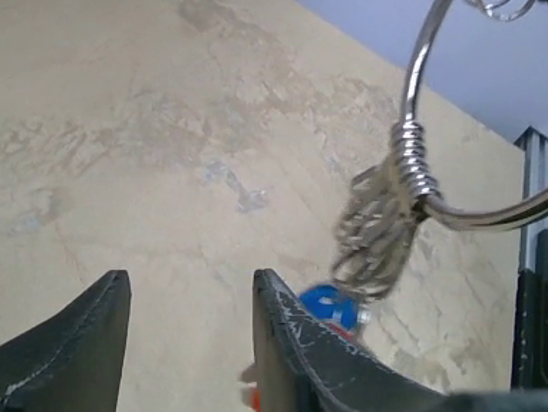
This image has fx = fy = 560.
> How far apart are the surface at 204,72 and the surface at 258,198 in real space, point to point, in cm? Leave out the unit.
15.0
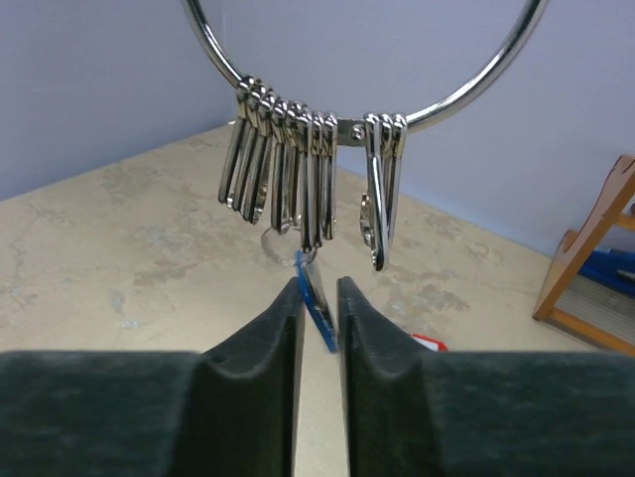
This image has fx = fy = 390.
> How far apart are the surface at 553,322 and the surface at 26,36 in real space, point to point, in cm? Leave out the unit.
78.2
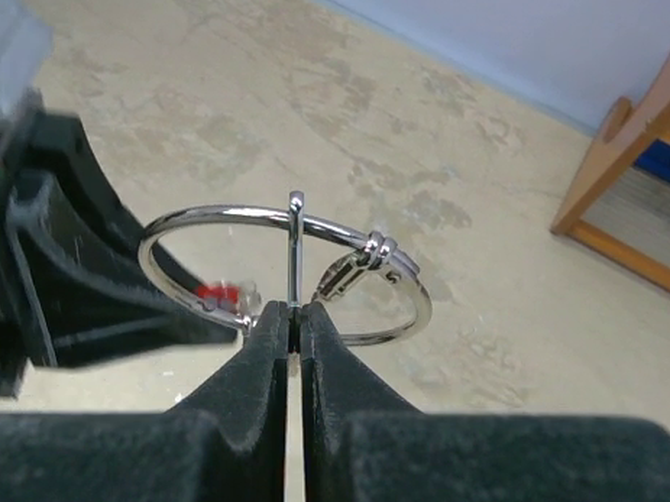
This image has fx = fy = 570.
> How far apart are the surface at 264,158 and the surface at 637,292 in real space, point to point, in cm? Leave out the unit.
37.2
